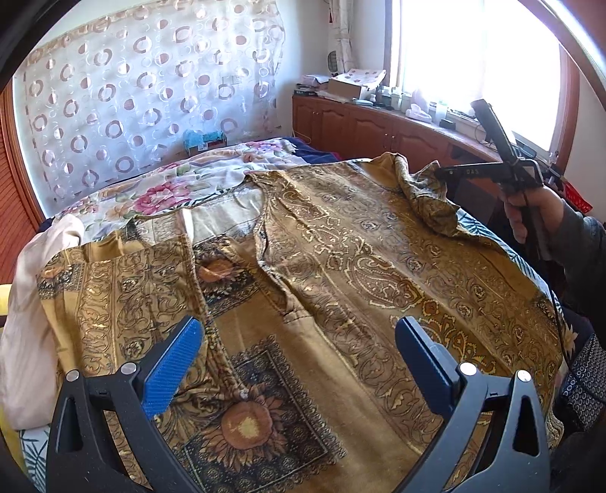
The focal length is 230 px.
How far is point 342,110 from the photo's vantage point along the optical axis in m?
1.41

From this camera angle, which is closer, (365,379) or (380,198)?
(365,379)

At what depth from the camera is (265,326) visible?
16.4cm

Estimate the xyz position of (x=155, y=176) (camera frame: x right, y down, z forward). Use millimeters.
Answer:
(-674, -375, 922)

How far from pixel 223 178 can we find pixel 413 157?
1.02 metres

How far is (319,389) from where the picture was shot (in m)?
0.13

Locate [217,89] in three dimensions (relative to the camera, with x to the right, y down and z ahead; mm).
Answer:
(-613, -1275, 1404)

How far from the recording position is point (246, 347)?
15.3 centimetres

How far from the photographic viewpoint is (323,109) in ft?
5.09

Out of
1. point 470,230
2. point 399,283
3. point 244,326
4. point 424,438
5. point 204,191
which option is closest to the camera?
point 424,438

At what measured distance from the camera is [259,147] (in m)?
1.14

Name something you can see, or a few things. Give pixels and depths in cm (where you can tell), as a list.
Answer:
- shirt (321, 265): 20.7 cm
- window (474, 56)

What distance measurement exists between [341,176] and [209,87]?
1.71m

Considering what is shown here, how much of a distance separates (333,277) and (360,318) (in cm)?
4.4

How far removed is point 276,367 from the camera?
14.3 cm

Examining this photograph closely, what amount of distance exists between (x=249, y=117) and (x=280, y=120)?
30.6 centimetres

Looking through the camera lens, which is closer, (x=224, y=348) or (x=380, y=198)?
(x=224, y=348)

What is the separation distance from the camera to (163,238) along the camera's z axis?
0.23 meters
